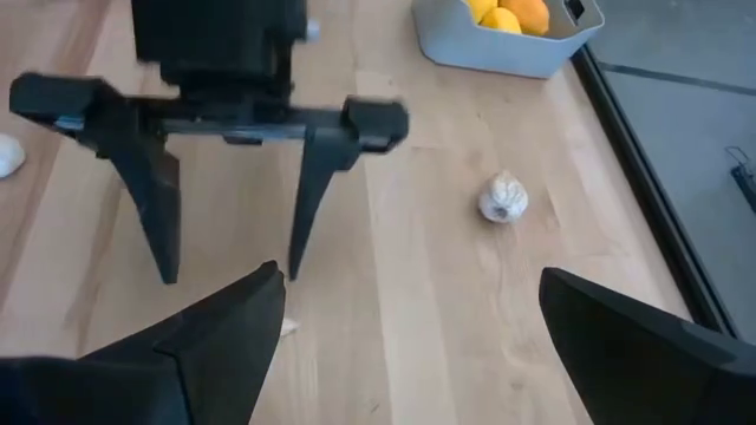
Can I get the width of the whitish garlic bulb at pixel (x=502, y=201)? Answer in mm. 40 mm
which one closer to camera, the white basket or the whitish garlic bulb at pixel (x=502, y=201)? the whitish garlic bulb
